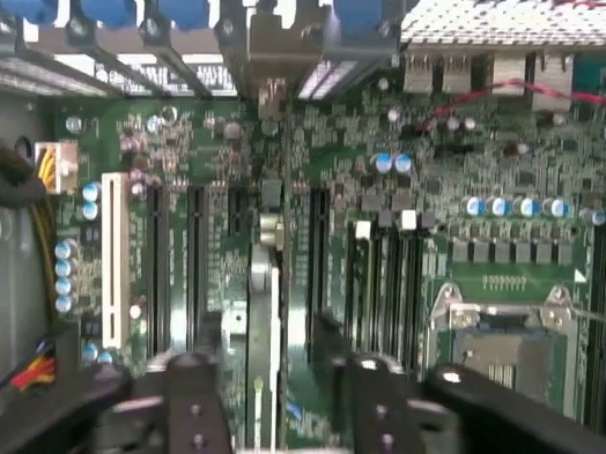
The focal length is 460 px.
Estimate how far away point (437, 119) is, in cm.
22.4
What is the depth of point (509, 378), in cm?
23.2
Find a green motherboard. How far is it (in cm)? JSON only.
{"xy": [442, 233], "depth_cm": 23.0}
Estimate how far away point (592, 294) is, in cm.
22.8
